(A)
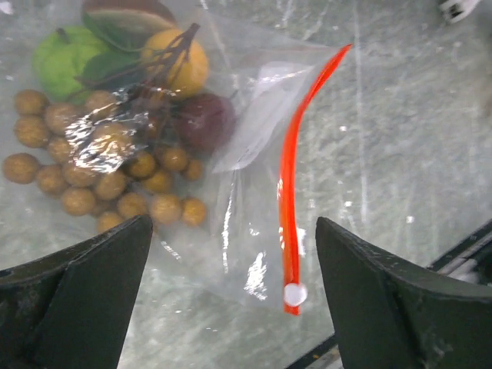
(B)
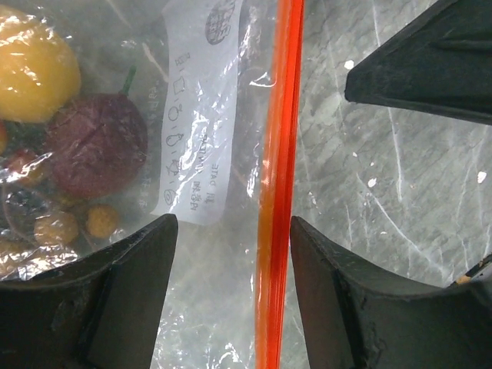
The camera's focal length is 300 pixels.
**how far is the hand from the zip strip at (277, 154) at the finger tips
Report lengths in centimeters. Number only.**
3.7

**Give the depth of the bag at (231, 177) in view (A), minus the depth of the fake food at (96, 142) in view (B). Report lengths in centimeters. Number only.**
15.8

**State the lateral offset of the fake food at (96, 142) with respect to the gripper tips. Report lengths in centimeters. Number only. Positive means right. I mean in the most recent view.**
-8.3

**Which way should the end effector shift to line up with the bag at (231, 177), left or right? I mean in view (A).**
left

